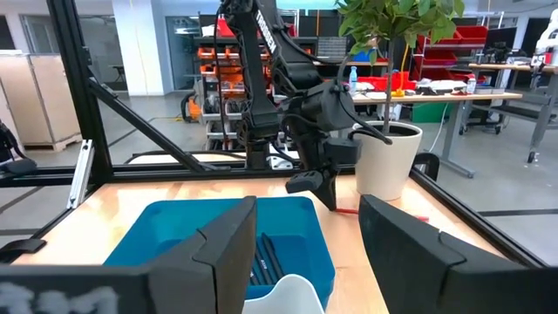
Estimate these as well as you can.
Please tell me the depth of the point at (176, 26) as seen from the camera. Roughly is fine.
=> 197 in
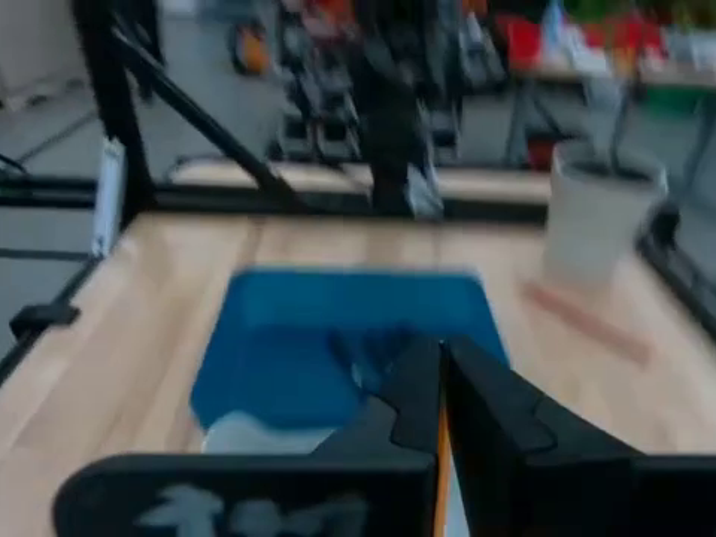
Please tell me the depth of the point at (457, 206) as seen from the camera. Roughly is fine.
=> 29 in
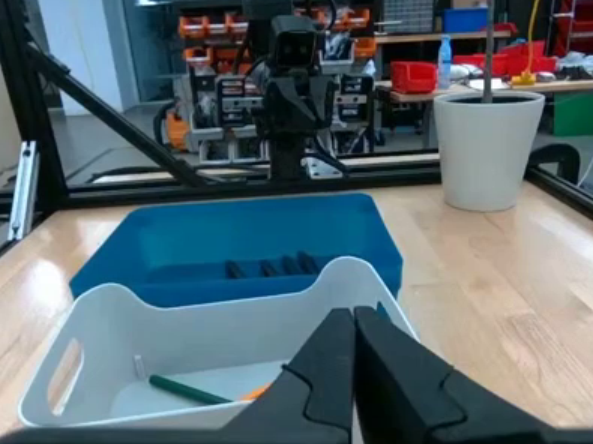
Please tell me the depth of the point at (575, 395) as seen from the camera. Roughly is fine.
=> 12 in
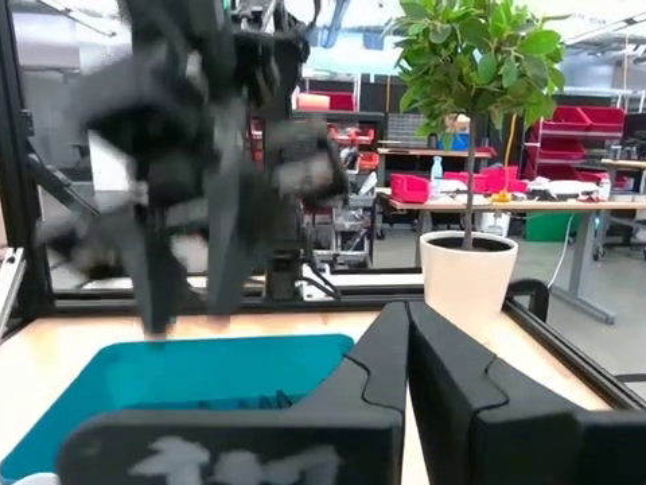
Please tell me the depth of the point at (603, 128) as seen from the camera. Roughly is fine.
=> 157 in
